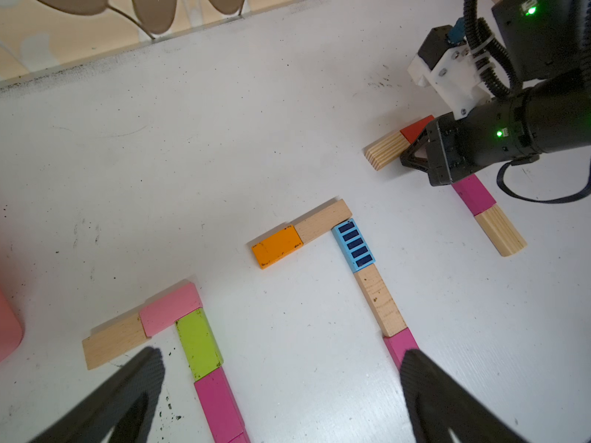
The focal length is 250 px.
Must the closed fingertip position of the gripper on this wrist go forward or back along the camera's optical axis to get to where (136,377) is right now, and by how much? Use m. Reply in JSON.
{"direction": "back", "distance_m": 0.018}

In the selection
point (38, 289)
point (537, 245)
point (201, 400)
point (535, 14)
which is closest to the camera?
point (535, 14)

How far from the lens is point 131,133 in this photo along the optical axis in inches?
13.33

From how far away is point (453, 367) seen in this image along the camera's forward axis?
288 millimetres

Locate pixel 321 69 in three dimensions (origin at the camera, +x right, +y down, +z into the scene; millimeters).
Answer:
(41, -233, 408)

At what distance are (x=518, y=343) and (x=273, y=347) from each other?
0.944ft

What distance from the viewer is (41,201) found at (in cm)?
29.8

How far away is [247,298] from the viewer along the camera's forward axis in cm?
28.7

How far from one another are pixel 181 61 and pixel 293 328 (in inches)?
16.16

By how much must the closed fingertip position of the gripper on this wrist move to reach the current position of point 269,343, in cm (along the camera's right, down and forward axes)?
(-2.5, 7.8, 18.0)

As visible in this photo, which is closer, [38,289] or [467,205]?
[38,289]

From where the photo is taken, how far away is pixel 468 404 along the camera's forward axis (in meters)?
0.068

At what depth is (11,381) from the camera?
240 mm

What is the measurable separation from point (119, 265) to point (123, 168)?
0.125m

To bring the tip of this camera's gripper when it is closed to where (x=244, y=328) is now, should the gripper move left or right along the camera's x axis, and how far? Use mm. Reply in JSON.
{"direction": "left", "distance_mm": 54}

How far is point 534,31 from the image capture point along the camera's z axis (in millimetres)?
186

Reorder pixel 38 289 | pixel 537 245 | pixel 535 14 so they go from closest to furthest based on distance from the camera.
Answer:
pixel 535 14, pixel 38 289, pixel 537 245

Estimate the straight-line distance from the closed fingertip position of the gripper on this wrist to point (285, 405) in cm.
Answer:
21.0

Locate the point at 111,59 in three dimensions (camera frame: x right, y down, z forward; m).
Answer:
(-0.292, -0.240, 0.375)

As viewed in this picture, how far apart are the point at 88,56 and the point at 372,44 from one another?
0.473m

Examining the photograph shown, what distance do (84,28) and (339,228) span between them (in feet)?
1.559

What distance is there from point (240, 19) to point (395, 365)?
546 millimetres

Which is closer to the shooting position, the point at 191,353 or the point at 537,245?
the point at 191,353

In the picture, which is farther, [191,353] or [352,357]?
[352,357]

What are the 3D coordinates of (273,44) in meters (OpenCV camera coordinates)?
(-0.039, -0.281, 0.416)

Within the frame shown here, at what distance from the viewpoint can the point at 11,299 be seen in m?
0.261

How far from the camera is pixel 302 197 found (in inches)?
13.15
